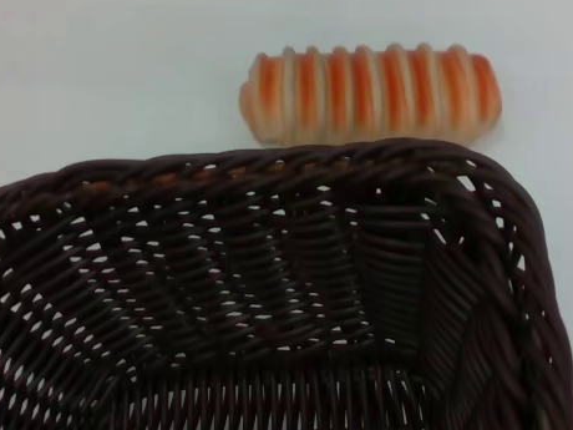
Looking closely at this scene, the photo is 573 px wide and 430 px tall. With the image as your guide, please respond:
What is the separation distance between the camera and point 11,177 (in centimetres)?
40.2

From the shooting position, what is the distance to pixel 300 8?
50.2cm

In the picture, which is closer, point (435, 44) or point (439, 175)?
point (439, 175)

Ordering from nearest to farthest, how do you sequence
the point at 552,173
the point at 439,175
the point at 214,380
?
the point at 439,175, the point at 214,380, the point at 552,173

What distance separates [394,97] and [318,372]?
15.2 cm

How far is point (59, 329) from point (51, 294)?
19 mm

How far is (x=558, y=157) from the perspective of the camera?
1.423 ft

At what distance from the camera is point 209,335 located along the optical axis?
331 mm

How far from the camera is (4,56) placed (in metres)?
0.457

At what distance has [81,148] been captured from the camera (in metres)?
0.416

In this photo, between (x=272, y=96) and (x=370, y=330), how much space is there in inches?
5.34

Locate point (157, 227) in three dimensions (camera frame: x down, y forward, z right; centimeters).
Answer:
(0.5, 27.6, -4.7)

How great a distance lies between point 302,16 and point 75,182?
0.906 feet

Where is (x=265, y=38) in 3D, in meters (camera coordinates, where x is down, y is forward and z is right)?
(-0.112, 0.482, -0.013)

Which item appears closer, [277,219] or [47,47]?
[277,219]

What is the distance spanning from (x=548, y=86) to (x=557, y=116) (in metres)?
0.025

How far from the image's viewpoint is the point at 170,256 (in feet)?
0.947

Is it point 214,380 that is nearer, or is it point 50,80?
point 214,380

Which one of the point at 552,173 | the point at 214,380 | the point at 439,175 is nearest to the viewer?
the point at 439,175

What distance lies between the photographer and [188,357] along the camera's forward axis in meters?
0.340

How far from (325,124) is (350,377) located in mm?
134

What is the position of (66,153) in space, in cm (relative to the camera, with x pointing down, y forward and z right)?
(-3.3, 41.4, -11.8)

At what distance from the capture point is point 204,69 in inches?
18.14
